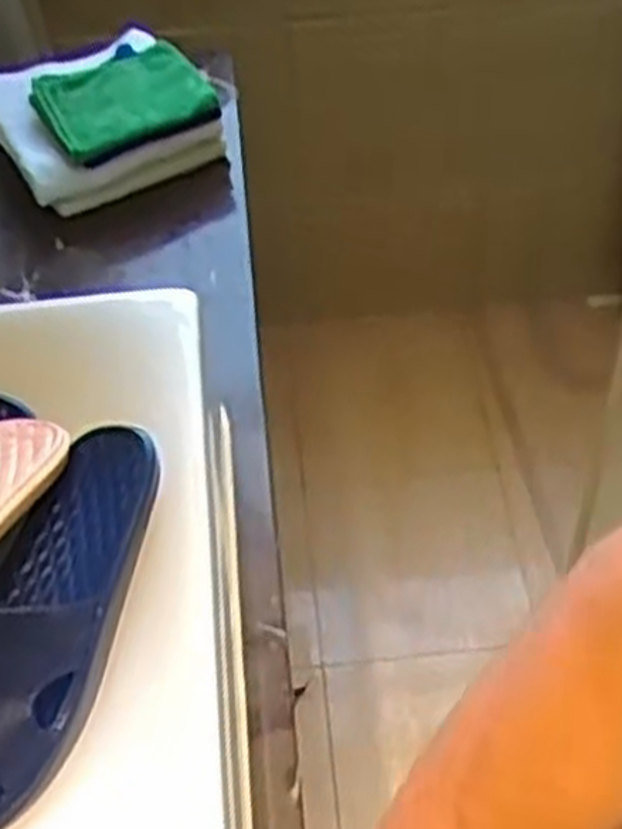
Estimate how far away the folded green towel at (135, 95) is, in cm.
92.6
